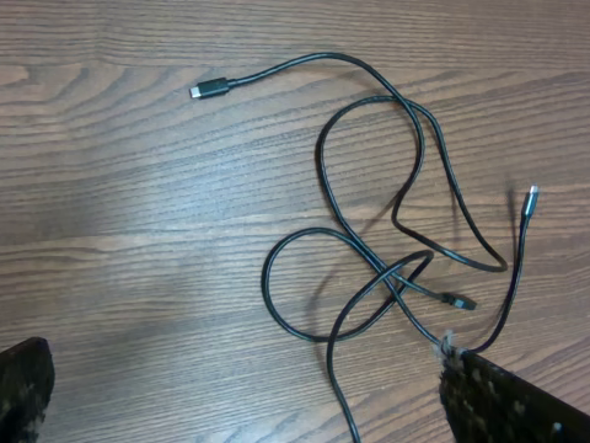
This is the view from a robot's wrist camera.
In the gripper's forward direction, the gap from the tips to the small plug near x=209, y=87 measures 25.1 centimeters.
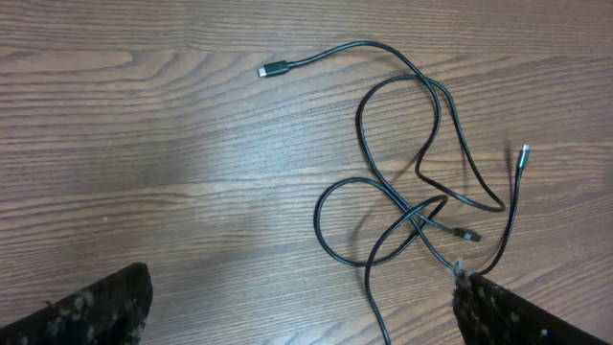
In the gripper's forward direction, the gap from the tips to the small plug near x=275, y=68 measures 25.2 centimeters.
